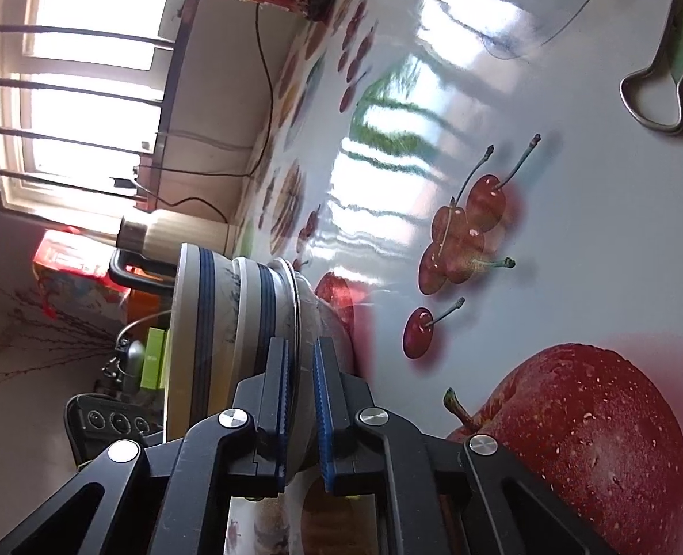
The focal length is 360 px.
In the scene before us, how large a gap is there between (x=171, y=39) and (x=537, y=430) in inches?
31.45

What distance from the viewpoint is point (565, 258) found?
7.6 cm

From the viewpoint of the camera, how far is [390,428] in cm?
7.7

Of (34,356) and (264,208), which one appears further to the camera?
(34,356)

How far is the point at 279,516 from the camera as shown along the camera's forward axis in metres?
0.206

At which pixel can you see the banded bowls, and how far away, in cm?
(203, 326), 12.0 cm

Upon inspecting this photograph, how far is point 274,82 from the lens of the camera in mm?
630

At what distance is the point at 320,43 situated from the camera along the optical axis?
0.353m

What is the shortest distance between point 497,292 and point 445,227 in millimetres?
37

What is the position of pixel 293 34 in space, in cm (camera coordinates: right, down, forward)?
(-7.8, -46.3, 55.7)

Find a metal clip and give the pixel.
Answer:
(655, 95)

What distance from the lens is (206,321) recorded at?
0.121 m

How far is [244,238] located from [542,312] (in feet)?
1.707

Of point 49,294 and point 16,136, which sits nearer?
point 16,136

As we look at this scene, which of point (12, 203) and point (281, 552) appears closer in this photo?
point (281, 552)

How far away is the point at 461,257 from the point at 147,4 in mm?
836

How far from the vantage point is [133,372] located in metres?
0.724

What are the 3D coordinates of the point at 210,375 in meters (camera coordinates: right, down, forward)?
(-0.048, 0.037, 0.121)

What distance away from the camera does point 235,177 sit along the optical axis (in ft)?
2.565
